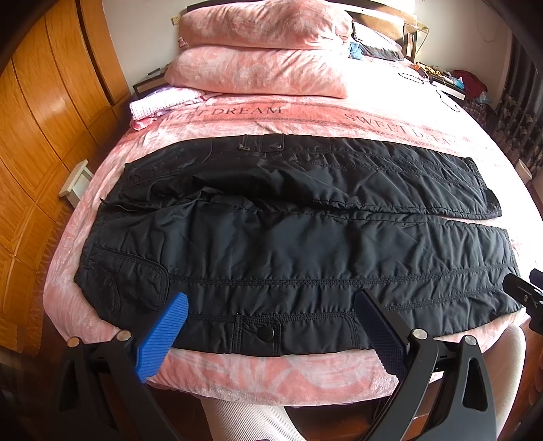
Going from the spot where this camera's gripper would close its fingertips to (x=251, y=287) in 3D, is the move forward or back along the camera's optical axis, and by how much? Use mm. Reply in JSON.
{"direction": "forward", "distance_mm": 104}

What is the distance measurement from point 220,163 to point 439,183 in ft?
1.332

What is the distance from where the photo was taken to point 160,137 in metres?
0.507

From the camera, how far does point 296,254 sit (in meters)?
0.248

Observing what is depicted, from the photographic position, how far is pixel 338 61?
1.554 ft

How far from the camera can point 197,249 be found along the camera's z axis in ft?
0.834

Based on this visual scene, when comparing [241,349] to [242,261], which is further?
[242,261]

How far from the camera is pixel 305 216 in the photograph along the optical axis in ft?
0.899

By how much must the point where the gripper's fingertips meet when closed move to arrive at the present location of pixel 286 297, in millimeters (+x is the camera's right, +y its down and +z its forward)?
(18, 40, 97)

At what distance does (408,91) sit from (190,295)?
108.6cm

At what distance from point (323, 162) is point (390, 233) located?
0.547 ft

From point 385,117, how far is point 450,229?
0.412 metres

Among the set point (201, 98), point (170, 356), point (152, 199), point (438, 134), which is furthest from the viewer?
point (201, 98)

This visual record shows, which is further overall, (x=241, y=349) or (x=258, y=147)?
(x=258, y=147)

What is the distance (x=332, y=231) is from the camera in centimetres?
25.8

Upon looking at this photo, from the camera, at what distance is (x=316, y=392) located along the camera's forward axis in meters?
0.185

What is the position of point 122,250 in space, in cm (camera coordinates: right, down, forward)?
(-22.7, 2.9, 26.0)

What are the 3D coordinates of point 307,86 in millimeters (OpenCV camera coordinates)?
(110, -441, 523)

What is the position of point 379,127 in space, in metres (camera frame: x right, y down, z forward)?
(0.286, -0.276, 0.452)

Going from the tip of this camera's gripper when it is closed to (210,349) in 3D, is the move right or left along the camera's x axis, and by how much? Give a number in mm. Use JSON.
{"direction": "left", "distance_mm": 69}

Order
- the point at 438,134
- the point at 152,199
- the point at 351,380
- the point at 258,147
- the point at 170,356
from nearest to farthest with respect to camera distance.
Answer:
the point at 351,380
the point at 170,356
the point at 152,199
the point at 258,147
the point at 438,134

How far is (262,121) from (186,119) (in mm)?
257

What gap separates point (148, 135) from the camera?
1.749ft

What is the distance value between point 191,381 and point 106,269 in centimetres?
20.9

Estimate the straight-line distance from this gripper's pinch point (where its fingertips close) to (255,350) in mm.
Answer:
122

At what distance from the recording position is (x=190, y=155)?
1.215ft
